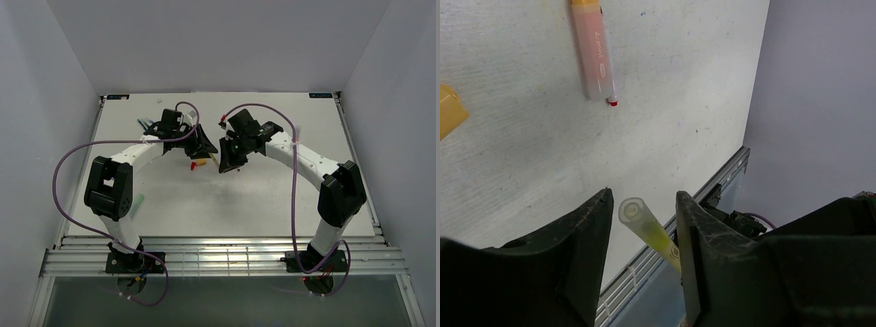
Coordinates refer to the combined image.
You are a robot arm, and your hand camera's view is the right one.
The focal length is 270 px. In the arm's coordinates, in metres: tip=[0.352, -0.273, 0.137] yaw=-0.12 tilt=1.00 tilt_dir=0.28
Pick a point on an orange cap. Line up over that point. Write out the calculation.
Orange cap: at (450, 112)
Going straight down, the gripper lands at: (521, 141)
Gap right in the picture: about -0.043 m
Gap up in the picture: about 0.040 m
Picture right, in the arm's axes = (cos(yaw), sin(yaw)) = (cos(-0.12), sin(-0.12)) = (0.993, -0.120)
Picture up, in the arm's axes = (-sin(yaw), cos(yaw)) = (0.120, 0.993)
Move = gap right * picture right + gap up * picture up = -0.043 * (0.993, -0.120) + 0.040 * (0.120, 0.993) = (-0.038, 0.045) m
Goal = tip + move = (0.352, -0.273) + (-0.038, 0.045) = (0.314, -0.228) m
Distance to move = sqrt((-0.038)^2 + 0.045^2) = 0.059 m
Already lined up (within 0.02 m)? 0.059 >= 0.02, so no
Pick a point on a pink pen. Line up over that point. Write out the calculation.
Pink pen: at (594, 54)
Going straight down, the gripper lands at: (521, 141)
Gap right in the picture: about 0.072 m
Gap up in the picture: about 0.056 m
Picture right, in the arm's axes = (cos(yaw), sin(yaw)) = (cos(-0.12), sin(-0.12)) = (0.993, -0.120)
Picture up, in the arm's axes = (-sin(yaw), cos(yaw)) = (0.120, 0.993)
Move = gap right * picture right + gap up * picture up = 0.072 * (0.993, -0.120) + 0.056 * (0.120, 0.993) = (0.078, 0.047) m
Goal = tip + move = (0.352, -0.273) + (0.078, 0.047) = (0.430, -0.226) m
Distance to move = sqrt(0.078^2 + 0.047^2) = 0.091 m
Already lined up (within 0.02 m)? 0.091 >= 0.02, so no
